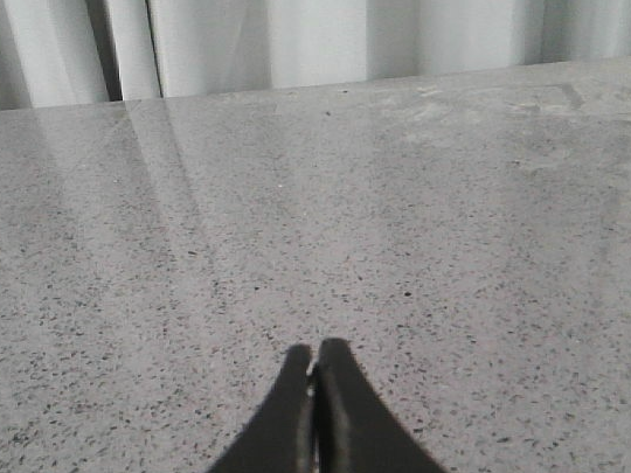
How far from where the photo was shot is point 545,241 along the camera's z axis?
0.306 m

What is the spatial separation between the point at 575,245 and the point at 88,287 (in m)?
0.254

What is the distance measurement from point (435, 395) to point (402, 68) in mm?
497

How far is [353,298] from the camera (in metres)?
0.275

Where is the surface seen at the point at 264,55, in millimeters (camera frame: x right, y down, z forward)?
(-56, -200, 635)

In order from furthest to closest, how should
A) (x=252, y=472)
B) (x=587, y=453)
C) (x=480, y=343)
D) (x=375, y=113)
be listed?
(x=375, y=113)
(x=480, y=343)
(x=587, y=453)
(x=252, y=472)

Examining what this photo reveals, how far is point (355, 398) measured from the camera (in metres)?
0.089

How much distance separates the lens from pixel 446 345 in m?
0.240

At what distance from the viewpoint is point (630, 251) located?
290 millimetres

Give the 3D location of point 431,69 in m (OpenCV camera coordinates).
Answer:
(0.130, -0.187, 0.644)

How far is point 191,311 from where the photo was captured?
276 mm

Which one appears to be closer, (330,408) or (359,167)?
(330,408)

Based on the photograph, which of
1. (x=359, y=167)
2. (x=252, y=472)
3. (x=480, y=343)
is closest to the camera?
(x=252, y=472)

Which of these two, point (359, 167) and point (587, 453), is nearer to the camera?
point (587, 453)

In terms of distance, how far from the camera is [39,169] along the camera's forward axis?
0.469 meters

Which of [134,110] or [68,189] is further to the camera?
[134,110]

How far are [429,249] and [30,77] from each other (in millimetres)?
535

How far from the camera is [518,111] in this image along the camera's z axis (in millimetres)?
497

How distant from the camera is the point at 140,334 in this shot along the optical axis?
10.38 inches

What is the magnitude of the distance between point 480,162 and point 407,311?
0.183m

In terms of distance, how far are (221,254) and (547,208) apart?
191 mm

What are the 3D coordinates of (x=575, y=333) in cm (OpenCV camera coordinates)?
(10.7, 4.0, 23.9)
